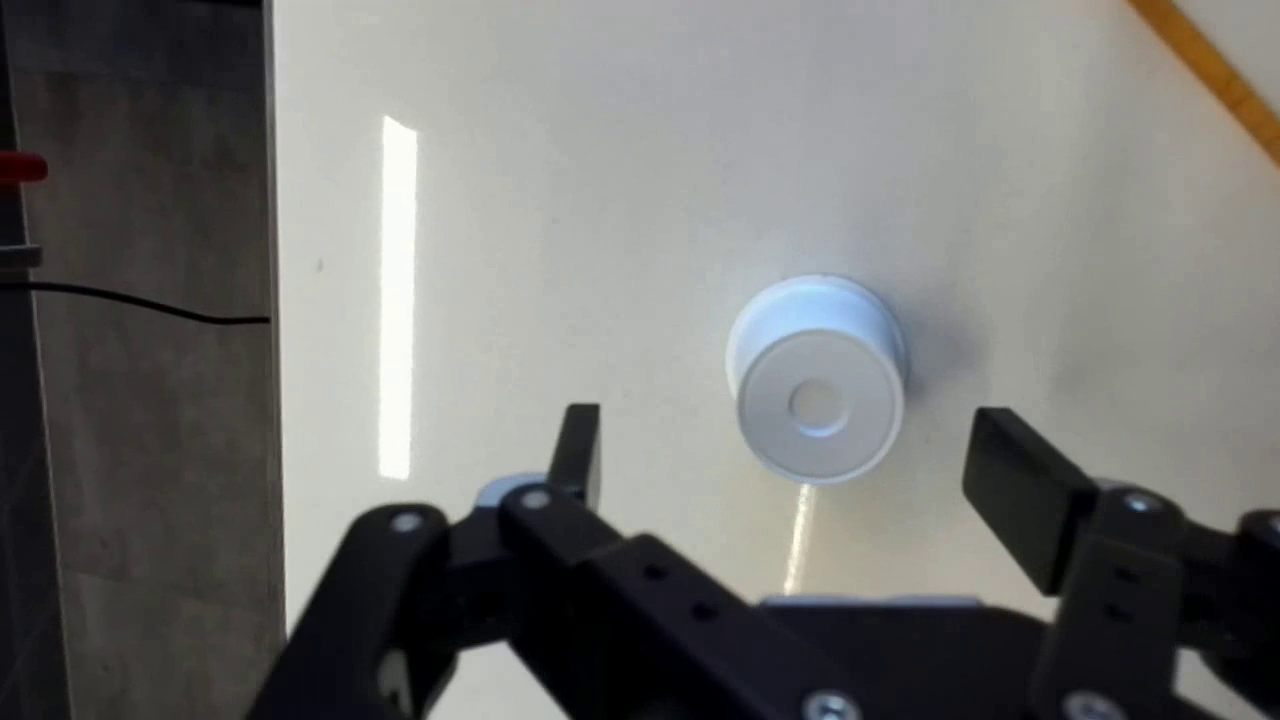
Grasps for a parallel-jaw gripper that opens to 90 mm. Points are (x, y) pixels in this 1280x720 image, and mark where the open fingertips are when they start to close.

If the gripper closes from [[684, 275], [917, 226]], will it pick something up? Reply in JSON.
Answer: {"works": false, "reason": "slips"}

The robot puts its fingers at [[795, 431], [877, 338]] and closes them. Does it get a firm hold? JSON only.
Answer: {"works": false, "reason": "too_narrow"}

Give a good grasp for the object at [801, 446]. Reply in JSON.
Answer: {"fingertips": [[703, 377], [931, 344]]}

